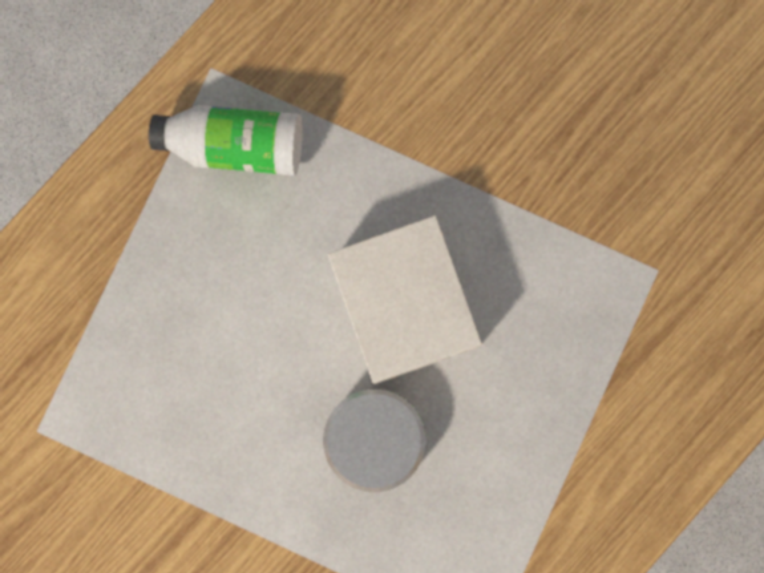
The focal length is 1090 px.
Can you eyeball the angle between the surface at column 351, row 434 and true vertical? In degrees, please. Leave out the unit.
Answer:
90
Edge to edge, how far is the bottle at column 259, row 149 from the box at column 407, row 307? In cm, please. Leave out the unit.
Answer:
7.6
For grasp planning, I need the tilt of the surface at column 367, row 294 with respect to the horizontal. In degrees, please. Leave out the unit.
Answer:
0
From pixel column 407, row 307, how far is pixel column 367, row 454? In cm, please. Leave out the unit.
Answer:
12.5
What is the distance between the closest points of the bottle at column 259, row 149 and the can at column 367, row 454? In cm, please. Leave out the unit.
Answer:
19.1
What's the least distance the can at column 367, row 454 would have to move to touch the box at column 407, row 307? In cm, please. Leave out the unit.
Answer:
0.5
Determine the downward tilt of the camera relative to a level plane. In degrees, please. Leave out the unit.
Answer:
84
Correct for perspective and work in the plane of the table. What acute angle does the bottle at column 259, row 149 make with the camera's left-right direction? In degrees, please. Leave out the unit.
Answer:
5
